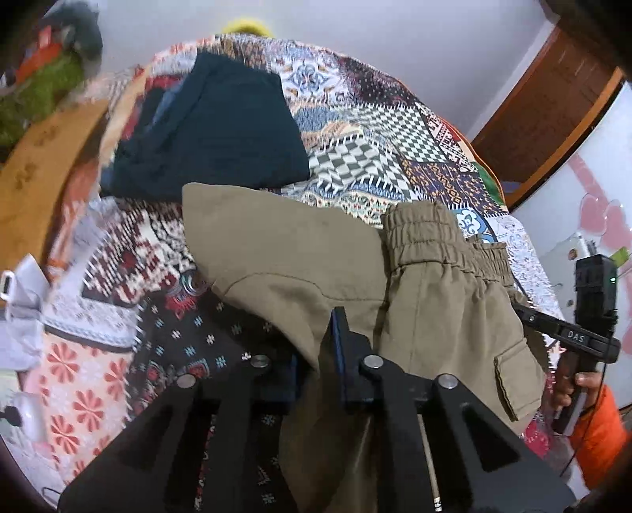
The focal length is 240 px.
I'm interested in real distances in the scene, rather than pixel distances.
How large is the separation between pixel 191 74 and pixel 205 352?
0.407 meters

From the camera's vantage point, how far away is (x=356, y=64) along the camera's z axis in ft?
1.755

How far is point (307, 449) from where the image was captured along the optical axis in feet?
0.268

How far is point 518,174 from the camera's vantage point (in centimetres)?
143.3

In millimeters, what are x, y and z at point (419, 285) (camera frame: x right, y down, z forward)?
(64, 20, 141)

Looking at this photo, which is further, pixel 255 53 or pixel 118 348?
pixel 255 53

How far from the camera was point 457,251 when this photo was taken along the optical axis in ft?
0.513

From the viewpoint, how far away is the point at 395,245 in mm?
161

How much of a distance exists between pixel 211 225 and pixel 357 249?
0.298 feet

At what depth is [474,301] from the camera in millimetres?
143

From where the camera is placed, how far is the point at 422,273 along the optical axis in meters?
0.146

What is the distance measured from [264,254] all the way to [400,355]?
0.089 meters

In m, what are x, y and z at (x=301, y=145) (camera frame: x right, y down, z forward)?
(-0.020, -0.142, 0.296)

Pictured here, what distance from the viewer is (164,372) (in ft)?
0.376

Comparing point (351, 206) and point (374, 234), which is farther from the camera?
point (351, 206)

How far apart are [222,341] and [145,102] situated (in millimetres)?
419

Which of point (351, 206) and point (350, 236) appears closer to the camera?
point (350, 236)
